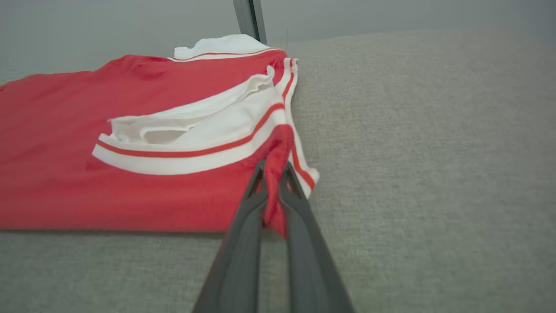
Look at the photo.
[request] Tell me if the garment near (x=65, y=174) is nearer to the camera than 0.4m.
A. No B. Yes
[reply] B.
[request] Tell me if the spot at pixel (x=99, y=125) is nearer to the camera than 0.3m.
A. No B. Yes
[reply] B.
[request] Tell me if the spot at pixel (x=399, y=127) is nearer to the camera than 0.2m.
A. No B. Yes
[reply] B.
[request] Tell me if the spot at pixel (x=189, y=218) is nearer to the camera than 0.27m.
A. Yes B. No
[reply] A.
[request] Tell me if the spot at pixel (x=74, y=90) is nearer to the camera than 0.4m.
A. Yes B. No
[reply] A.
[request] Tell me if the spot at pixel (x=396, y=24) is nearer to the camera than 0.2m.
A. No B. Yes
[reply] A.
